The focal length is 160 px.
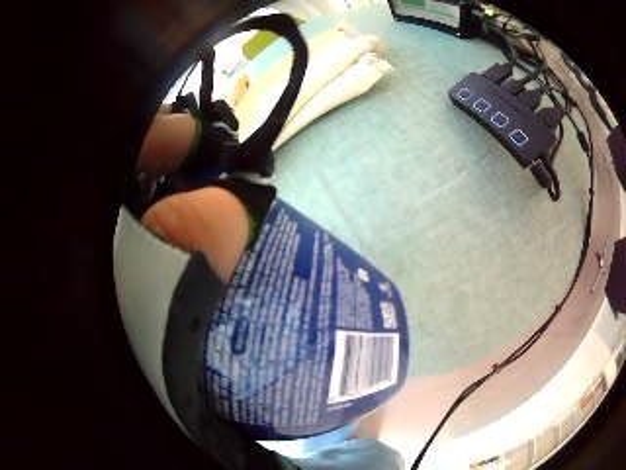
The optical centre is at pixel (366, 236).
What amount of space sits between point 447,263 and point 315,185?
0.474 ft

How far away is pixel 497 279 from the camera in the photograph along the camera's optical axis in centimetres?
10.8

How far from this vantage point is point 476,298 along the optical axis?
120 millimetres

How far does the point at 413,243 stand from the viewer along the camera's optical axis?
13.2 cm

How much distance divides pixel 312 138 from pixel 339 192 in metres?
0.07

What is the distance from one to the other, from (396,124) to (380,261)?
12.6 centimetres

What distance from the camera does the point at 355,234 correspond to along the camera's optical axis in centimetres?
14.6

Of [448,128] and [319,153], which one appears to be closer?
[448,128]

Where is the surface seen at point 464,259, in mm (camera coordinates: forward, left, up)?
(121, -84, -19)

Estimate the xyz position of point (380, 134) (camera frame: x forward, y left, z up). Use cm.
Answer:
(12.5, -1.2, 9.3)

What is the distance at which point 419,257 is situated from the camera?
13.3 centimetres

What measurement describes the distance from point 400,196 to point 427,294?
0.300ft

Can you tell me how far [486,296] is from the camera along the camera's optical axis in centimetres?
11.5

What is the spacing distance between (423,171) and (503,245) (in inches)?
3.70

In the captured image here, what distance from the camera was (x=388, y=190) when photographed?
13.2 centimetres

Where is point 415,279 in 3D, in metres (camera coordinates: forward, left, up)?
(0.136, -0.044, -0.038)

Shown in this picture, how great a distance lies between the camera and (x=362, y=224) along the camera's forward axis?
143 mm

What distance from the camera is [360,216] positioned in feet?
0.47

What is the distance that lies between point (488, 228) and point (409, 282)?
3.32 inches
